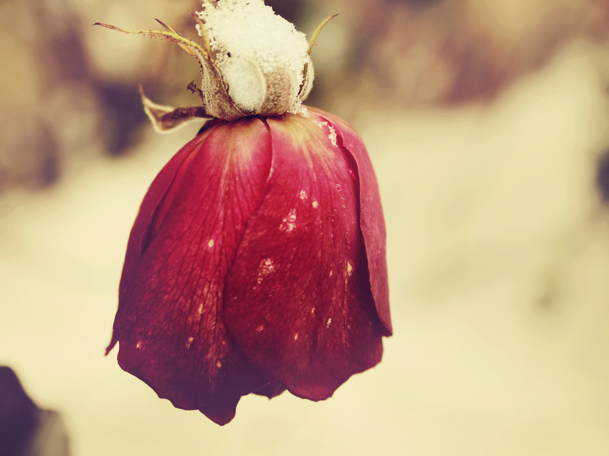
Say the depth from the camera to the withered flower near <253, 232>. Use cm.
approx. 7.4 cm

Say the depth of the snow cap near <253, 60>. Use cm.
approx. 8.0 cm

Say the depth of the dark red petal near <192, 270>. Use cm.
approx. 7.4 cm

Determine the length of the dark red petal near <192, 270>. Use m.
approx. 0.037 m

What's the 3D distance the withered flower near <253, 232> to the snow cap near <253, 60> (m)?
approx. 0.024 m

